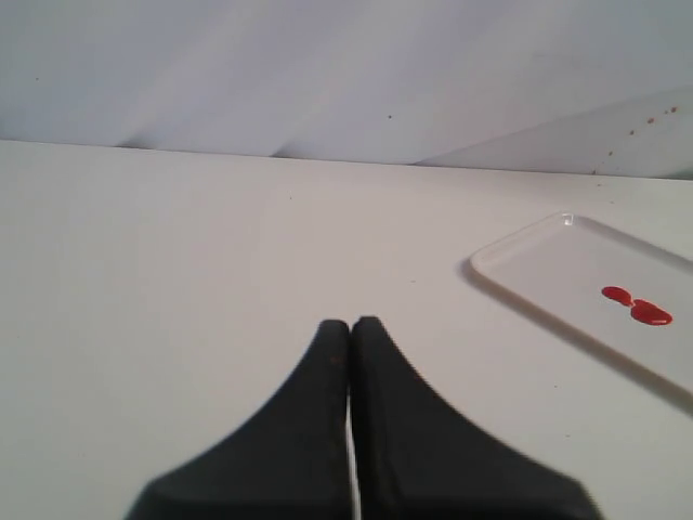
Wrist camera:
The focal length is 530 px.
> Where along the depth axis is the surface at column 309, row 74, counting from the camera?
The camera is 0.628 metres from the surface at column 309, row 74.
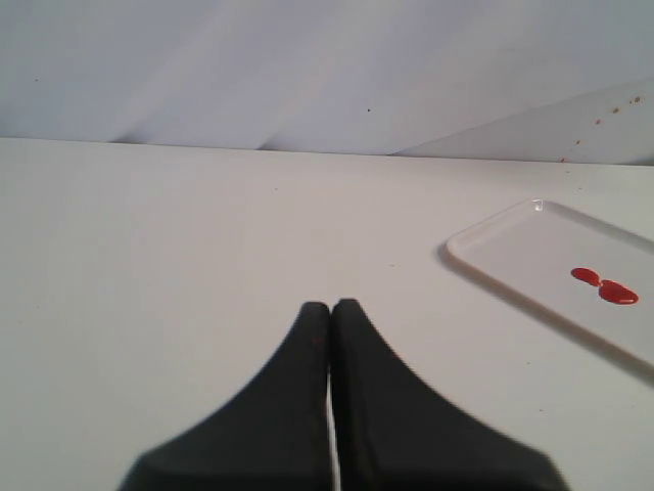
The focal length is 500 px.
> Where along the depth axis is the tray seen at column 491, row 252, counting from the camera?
The camera is 0.496 metres from the tray seen at column 491, row 252.
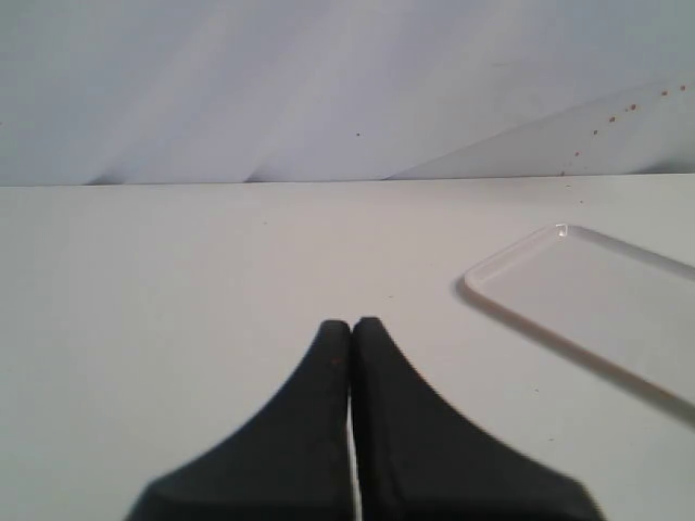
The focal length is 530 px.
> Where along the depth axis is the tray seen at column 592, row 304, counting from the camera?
The camera is 0.461 metres from the tray seen at column 592, row 304.
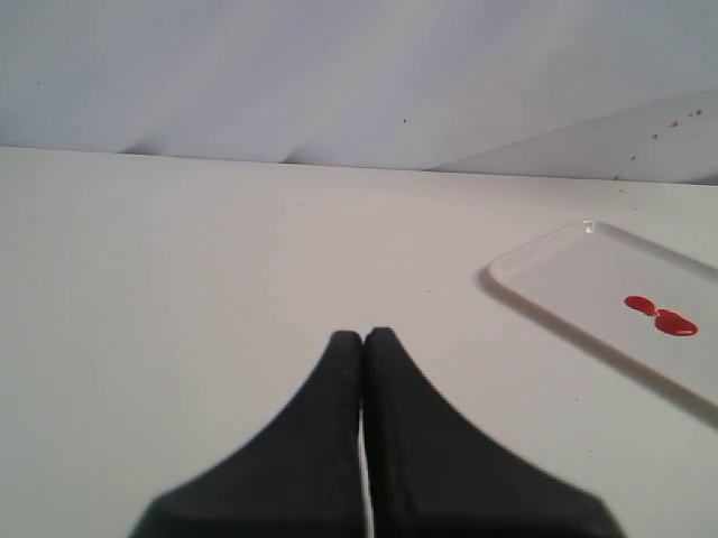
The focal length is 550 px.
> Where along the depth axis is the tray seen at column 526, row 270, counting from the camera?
The camera is 0.507 metres from the tray seen at column 526, row 270.
